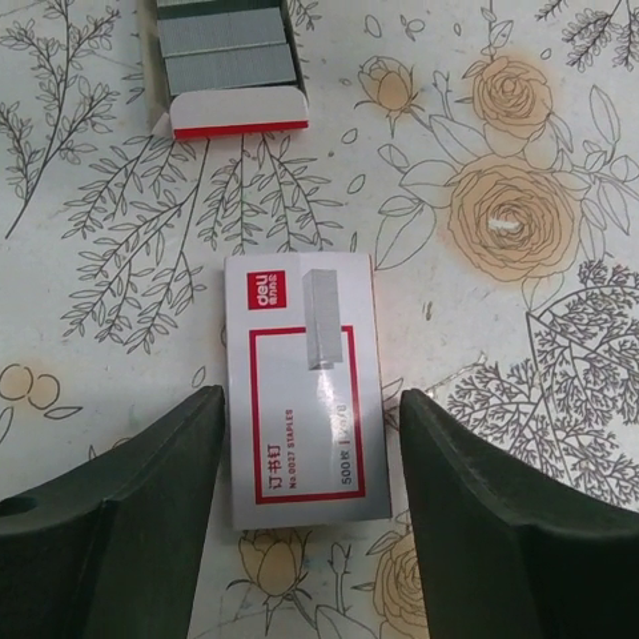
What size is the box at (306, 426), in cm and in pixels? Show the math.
Physical size: about 6.8 cm
Edge pixels: (297, 254), (312, 525)
Size in the image = sqrt((312 - 297)^2 + (525 - 254)^2) = 271 px
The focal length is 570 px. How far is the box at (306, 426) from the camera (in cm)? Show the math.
Depth = focal length * physical size / size in the image = 570 * 6.8 / 271 = 14.3 cm
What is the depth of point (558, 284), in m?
0.167
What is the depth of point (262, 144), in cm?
16.8
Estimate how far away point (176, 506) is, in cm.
11.3
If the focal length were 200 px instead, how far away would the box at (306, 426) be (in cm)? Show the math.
Depth = focal length * physical size / size in the image = 200 * 6.8 / 271 = 5.0 cm
